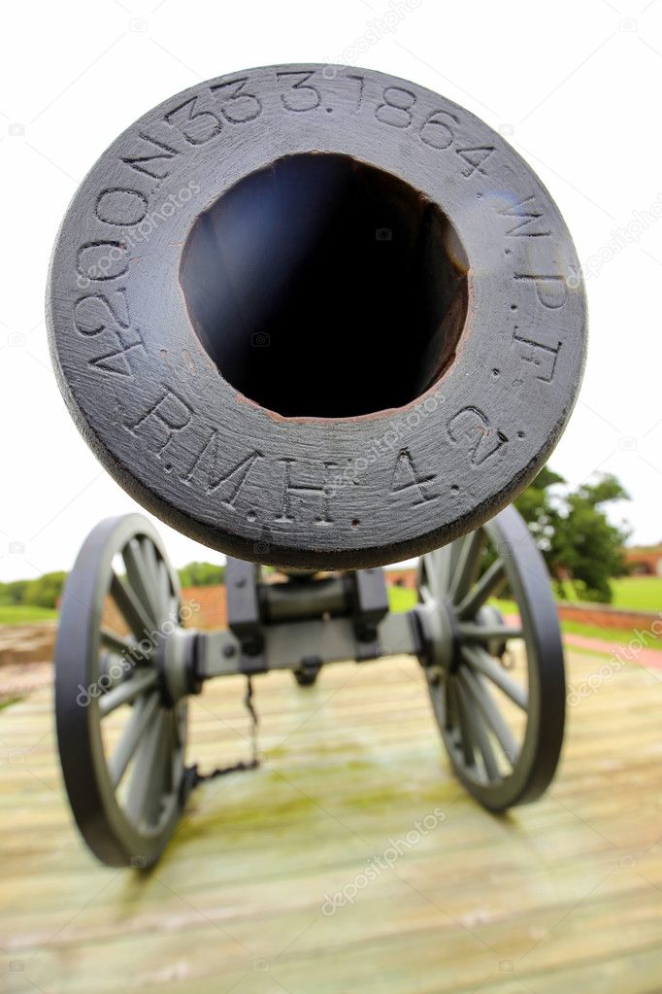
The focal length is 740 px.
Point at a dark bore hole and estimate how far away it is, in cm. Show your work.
Position in the image: (326, 289)
Edge pixels: (183, 251), (461, 325)
Apparent span = √((461 - 183)² + (325 - 251)²) = 288 px
True span ≈ 11.5 cm
Depth = focal length × true span / apparent span = 740 × 11.5 / 288 = 29.5 cm
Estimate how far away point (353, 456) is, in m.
0.242
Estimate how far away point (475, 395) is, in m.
0.248
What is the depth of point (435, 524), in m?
0.237
